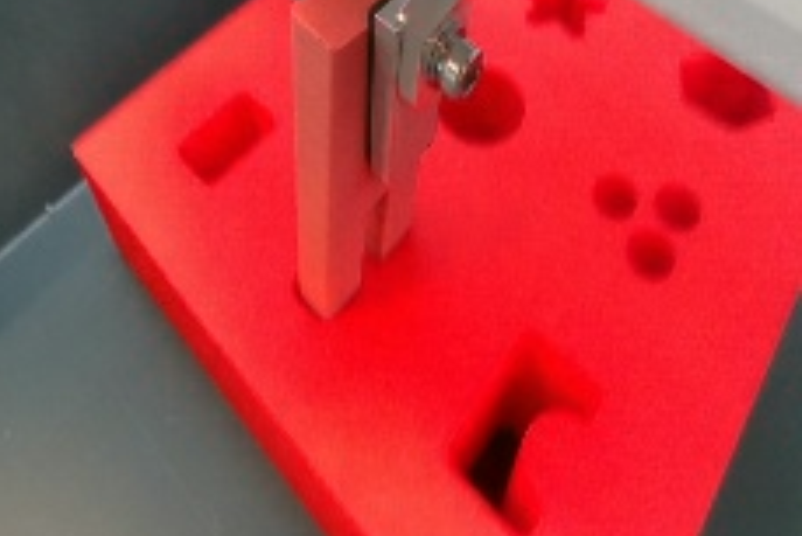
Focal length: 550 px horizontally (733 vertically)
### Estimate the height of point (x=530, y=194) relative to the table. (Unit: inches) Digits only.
1.9

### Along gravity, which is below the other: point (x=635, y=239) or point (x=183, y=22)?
point (x=183, y=22)

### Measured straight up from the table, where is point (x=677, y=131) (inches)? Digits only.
2.0

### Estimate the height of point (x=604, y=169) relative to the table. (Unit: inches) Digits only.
2.0

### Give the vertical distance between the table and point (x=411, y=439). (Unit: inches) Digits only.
1.9

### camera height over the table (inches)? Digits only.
7.7

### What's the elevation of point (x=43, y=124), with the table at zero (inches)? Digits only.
1.1

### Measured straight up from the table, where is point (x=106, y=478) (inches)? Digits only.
0.0

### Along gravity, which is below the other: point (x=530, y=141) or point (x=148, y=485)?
point (x=148, y=485)

